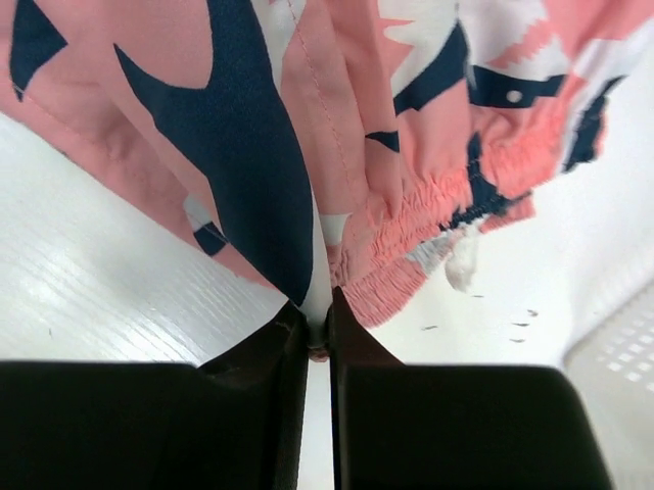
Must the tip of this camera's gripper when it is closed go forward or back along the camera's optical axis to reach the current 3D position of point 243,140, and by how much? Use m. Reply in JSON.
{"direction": "back", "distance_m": 0.034}

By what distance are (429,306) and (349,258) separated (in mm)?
85

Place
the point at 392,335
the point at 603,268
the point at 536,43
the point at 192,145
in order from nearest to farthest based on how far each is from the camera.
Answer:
the point at 192,145
the point at 536,43
the point at 392,335
the point at 603,268

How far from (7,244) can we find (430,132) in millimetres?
170

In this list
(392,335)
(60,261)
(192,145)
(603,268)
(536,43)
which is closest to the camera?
(192,145)

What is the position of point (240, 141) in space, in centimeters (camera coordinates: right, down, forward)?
(-2.8, -2.9, 11.5)

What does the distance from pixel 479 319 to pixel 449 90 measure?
14.9 cm

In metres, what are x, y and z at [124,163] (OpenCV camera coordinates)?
(-0.075, -0.028, 0.141)

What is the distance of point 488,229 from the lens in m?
0.228

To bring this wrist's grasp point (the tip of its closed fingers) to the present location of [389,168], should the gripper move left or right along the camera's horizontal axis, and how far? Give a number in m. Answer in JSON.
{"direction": "right", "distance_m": 0.029}

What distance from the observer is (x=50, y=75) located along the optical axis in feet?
0.403

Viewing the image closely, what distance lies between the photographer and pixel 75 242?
5.83 inches

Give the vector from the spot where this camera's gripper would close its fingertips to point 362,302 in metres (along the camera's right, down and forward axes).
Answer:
(0.019, 0.012, 0.057)

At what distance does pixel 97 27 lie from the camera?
0.112 metres

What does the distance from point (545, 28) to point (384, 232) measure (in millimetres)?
121

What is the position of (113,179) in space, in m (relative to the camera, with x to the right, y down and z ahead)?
(-0.080, -0.023, 0.143)

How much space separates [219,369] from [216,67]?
3.13 inches

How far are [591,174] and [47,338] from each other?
0.980 ft

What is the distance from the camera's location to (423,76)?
0.172 m

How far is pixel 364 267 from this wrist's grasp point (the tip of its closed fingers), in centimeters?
4.3

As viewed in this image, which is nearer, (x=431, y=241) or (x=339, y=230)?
(x=339, y=230)

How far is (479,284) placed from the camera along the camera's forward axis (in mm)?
245

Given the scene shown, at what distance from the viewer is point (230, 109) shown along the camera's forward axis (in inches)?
4.41

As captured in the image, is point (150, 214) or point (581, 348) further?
point (581, 348)

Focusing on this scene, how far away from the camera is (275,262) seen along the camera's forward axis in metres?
0.128

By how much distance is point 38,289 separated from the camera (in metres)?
0.149

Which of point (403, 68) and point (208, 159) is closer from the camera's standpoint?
point (208, 159)
